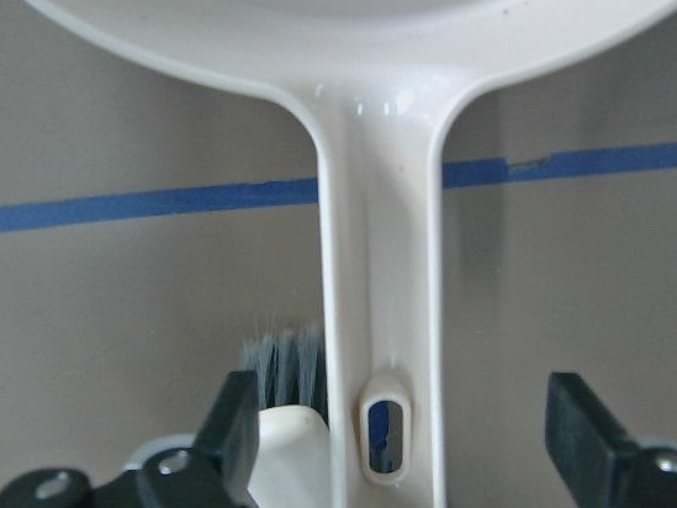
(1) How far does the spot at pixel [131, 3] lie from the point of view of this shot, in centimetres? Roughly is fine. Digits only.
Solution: 18
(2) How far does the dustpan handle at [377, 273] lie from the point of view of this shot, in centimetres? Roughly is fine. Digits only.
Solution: 21
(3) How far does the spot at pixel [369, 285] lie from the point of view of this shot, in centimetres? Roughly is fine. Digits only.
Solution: 21
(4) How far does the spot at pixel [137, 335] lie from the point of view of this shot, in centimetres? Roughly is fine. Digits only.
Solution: 23
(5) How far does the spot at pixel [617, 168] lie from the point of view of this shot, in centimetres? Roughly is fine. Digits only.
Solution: 20
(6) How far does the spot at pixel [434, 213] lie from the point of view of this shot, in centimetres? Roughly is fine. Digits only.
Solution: 21
